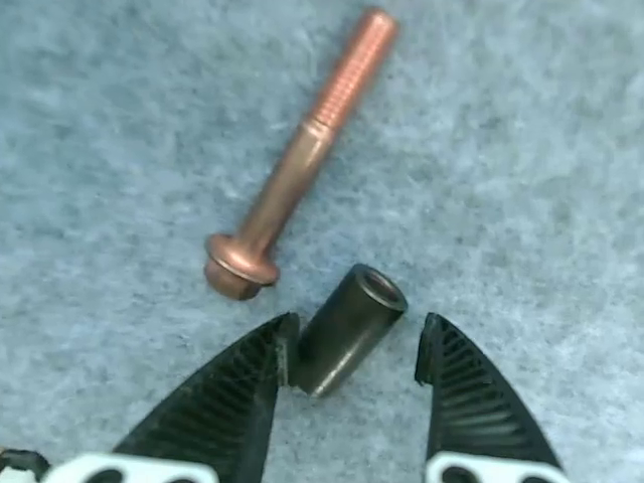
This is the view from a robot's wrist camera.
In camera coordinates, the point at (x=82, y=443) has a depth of 6.0 inches.
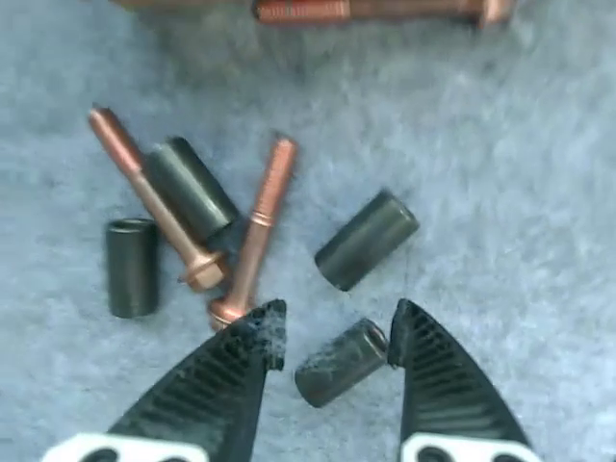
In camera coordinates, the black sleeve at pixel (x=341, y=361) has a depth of 6.0 inches.
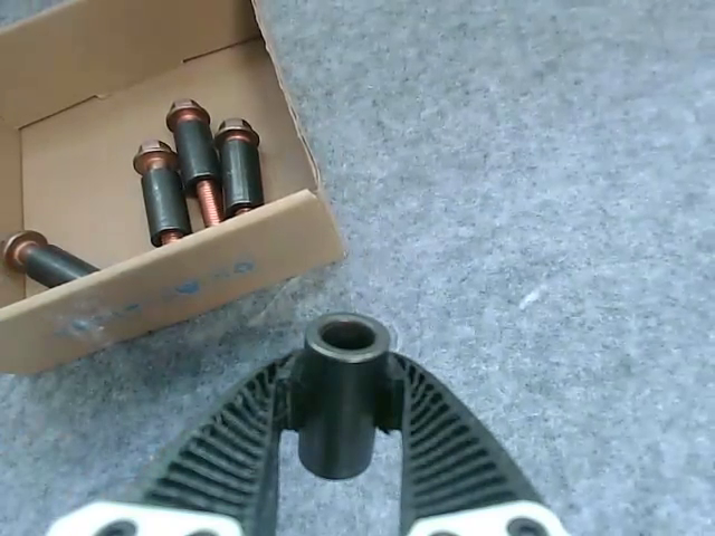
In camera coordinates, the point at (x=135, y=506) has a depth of 2.9 inches.
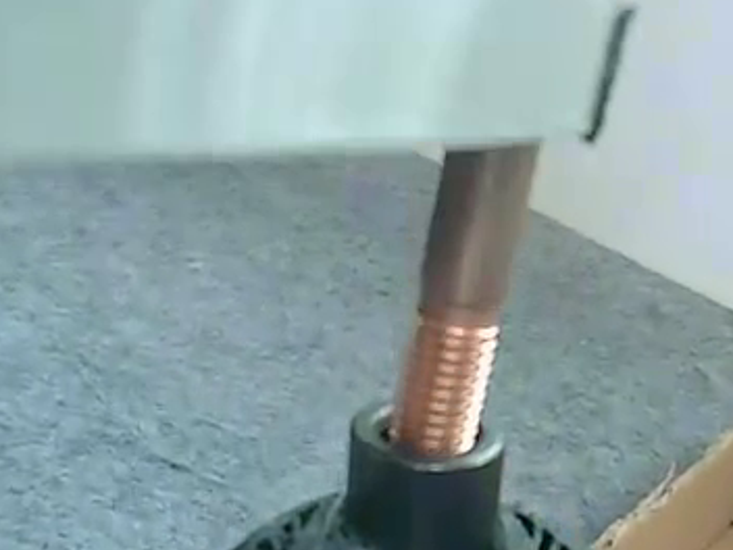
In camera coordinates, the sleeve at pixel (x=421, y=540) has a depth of 4.0 inches.
